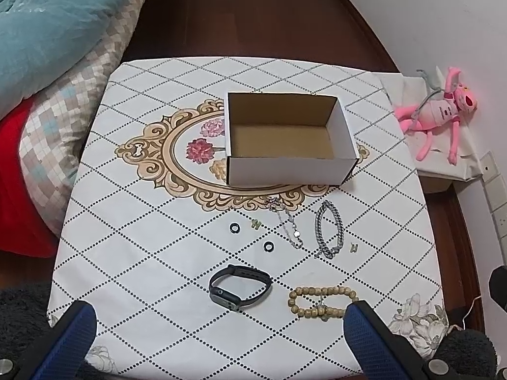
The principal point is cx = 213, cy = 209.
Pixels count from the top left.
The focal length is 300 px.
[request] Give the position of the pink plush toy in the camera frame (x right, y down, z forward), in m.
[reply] 0.757, -0.355, 0.668
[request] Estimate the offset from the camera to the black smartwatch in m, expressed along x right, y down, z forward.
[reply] 0.002, 0.100, 0.361
